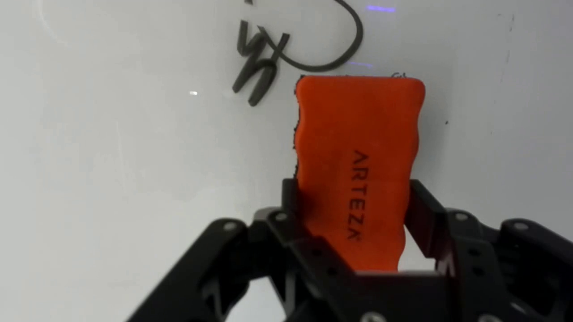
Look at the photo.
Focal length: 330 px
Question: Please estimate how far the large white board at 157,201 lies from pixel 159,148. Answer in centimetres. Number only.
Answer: 3.4

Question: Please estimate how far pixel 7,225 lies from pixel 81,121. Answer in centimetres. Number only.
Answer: 8.1

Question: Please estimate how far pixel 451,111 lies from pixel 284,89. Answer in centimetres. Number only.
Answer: 11.8

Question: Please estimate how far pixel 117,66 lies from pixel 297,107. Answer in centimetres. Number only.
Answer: 9.7

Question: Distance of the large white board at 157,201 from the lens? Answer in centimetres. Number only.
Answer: 19.6

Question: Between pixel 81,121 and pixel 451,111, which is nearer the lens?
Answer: pixel 81,121

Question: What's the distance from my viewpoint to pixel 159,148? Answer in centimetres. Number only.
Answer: 18.3

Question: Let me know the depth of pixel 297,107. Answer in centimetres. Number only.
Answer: 19.4

